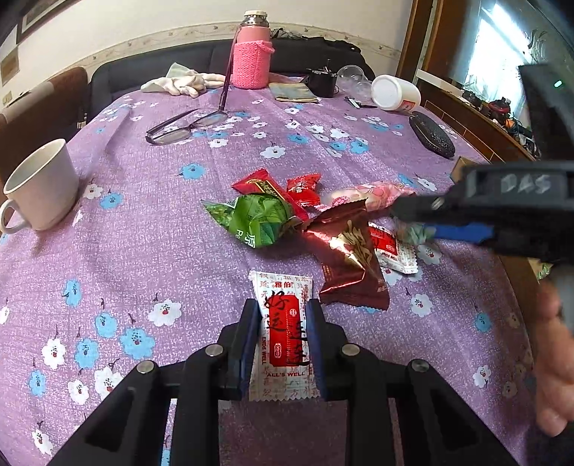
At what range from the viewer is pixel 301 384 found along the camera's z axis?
93 millimetres

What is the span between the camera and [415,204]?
0.410ft

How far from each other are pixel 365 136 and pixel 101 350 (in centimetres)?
37.1

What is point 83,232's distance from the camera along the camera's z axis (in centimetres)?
13.8

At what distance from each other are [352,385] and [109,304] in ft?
0.472

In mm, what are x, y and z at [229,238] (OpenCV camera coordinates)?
(-41, 3, 159)

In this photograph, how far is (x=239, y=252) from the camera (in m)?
0.152

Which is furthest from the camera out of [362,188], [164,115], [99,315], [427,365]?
[164,115]

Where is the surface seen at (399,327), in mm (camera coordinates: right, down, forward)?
(73, 60, 127)

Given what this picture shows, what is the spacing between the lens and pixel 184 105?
34.0 cm

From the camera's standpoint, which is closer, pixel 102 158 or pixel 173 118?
pixel 102 158

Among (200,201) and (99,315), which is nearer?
(99,315)

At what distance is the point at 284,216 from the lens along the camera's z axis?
138 mm

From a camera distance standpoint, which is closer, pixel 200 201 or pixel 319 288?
pixel 319 288

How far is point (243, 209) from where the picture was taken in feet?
0.454

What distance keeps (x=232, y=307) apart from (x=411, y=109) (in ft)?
1.835

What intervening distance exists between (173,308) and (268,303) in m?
0.058

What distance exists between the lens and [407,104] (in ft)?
1.334

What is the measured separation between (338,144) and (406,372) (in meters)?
0.255

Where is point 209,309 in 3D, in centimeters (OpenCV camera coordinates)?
(-4.5, 4.4, 12.3)

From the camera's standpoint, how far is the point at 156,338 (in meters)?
0.105

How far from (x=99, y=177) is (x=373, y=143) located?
1.124 ft

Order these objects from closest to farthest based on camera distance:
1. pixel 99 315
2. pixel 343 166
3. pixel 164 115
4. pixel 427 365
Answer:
pixel 427 365
pixel 99 315
pixel 343 166
pixel 164 115
